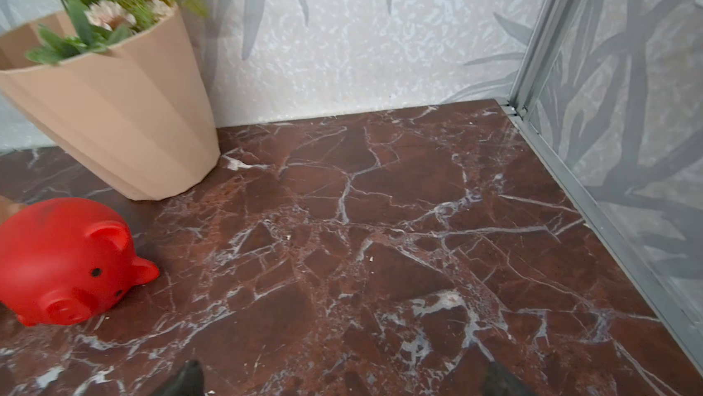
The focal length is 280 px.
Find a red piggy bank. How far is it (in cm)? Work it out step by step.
Position in the image: (63, 264)
Endpoints: (23, 208), (84, 320)
Size in the image = √((84 − 23)² + (320 − 208)²) = 128 px
Actual size ≈ 11.0 cm
Distance = focal length × actual size / size in the image = 280 × 11.0 / 128 = 24.1 cm
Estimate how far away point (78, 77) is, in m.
0.251
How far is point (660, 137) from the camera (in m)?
0.307
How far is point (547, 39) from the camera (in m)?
0.427
